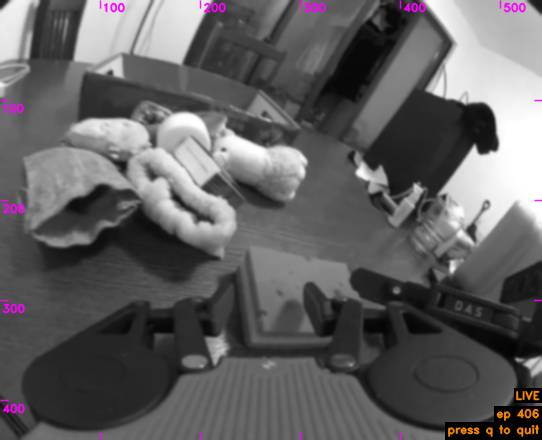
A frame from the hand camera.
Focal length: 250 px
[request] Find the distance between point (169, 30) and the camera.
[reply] 128.2 cm
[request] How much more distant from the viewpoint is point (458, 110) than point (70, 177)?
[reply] 32.8 cm
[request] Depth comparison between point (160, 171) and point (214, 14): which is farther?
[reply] Point (214, 14)
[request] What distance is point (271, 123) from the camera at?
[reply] 34.8 cm
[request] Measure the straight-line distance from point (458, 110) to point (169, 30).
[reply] 181.5 cm
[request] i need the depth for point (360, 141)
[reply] 255.4 cm
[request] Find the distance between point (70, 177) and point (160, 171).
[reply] 6.8 cm
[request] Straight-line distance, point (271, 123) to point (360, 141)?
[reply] 254.5 cm
